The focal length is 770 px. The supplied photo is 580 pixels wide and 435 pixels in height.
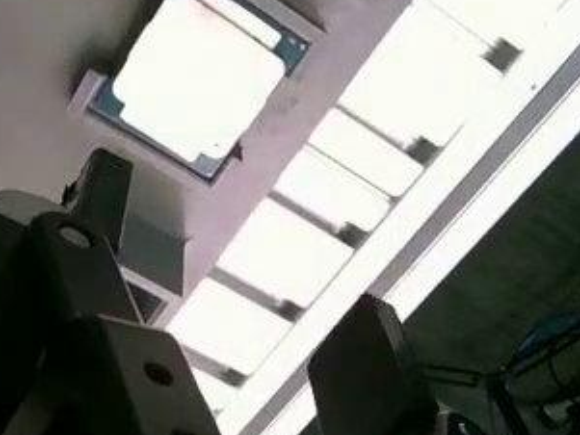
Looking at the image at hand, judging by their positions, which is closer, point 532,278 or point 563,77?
point 563,77

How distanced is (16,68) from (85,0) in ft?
0.105

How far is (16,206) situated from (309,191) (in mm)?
173

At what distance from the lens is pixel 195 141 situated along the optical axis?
24.8 centimetres

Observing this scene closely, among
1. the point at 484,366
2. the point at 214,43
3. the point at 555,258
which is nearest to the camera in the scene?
the point at 214,43

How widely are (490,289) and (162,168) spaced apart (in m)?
1.131

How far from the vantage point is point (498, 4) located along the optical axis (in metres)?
0.263

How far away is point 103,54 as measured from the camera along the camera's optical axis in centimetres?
24.7

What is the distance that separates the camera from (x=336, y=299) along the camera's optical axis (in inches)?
12.05

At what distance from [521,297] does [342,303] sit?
3.574ft

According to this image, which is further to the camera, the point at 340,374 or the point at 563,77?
the point at 563,77

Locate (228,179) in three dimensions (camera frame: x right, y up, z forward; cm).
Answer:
(-2.2, 1.3, 27.0)

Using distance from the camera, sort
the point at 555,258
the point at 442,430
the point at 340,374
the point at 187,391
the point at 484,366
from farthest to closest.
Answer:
the point at 484,366, the point at 555,258, the point at 340,374, the point at 442,430, the point at 187,391

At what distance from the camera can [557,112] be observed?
28.0cm

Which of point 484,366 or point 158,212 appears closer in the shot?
point 158,212

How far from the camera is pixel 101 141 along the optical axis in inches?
10.26

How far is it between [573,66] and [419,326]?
1.093m

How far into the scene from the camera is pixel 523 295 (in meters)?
1.328

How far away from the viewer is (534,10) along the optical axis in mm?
265

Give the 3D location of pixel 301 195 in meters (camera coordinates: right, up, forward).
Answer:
(0.004, 0.008, 0.285)

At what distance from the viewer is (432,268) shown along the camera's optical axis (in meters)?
0.303

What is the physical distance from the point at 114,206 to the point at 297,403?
0.213 metres

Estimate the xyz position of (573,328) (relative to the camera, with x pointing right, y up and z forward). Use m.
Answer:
(0.432, -0.173, 1.226)
